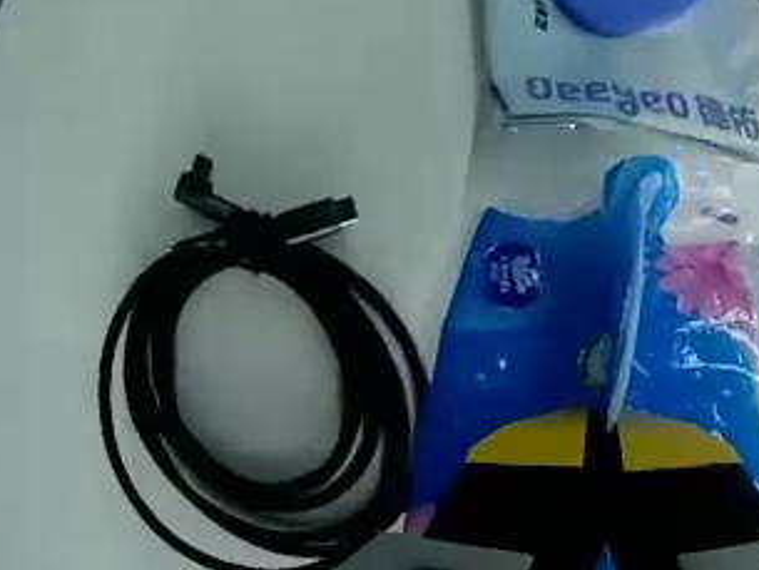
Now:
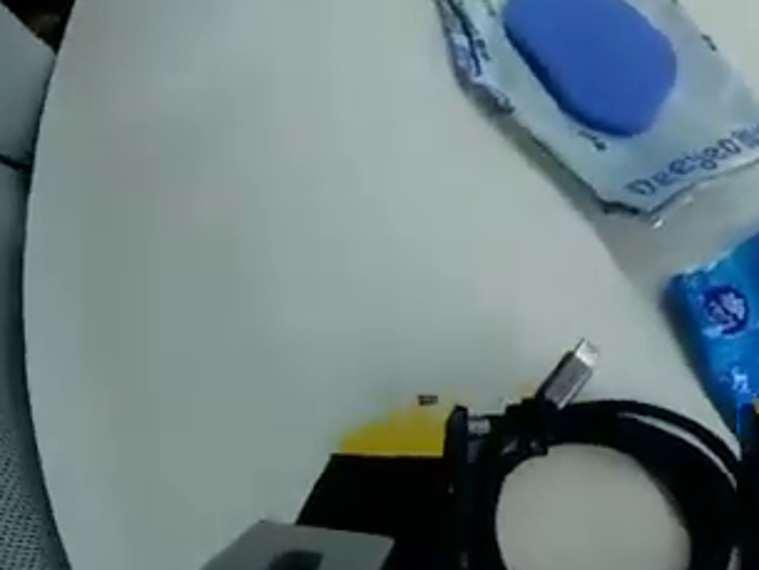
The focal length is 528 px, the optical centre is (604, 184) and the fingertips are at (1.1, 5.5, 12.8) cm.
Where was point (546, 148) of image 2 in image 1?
out of view
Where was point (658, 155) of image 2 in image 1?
[588, 68]
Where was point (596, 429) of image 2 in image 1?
[313, 285]
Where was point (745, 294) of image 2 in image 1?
[545, 272]
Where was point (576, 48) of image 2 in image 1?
out of view
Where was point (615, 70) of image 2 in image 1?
out of view
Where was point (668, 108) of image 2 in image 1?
[654, 31]
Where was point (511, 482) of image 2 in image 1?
[213, 281]
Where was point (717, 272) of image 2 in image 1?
[534, 229]
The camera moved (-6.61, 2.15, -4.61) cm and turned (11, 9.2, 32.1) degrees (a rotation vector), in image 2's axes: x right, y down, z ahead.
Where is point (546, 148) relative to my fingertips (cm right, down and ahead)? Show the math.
Same point in image 1: out of view, so can't triangulate
Depth ≈ 22.2 cm
Right of the camera = (x - centre x) · depth / focal length = (546 - 604) · 22.2 / 528 = -2.4 cm
Down from the camera = (y - centre y) · depth / focal length = (148 - 184) · 22.2 / 528 = -1.5 cm
Offset = (right, down, depth) - fingertips = (-2.4, -1.5, 22.2) - (1.1, 5.5, 12.8) = (-3.5, -7.0, 9.4) cm
Between the fingers? no
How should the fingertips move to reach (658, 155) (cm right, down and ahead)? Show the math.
Same point in image 1: (588, 68)
Lens distortion: small
With the camera's turn undone = (588, 68) rotated by (-11, -9.2, -32.1) degrees = (475, 214)
Disparity in x = 475 - 658 = -183 px
Pixels from centre = 475 - 604 = -129 px
Depth = (focal length · move right - pixels from centre · move ahead) / disparity = (528 · (-6.61) - (-129) · (-4.61)) / (-183) = (-3490.08 - 594.69) / (-183) = -4084.77 / (-183) = 22.3 cm
Right of the camera = (x - centre x) · depth / focal length = (658 - 604) · 22.3 / 528 = 2.3 cm
Down from the camera = (y - centre y) · depth / focal length = (155 - 184) · 22.3 / 528 = -1.2 cm
Offset = (right, down, depth) - fingertips = (2.3, -1.2, 22.3) - (1.1, 5.5, 12.8) = (1.2, -6.7, 9.5) cm
Between the fingers? no
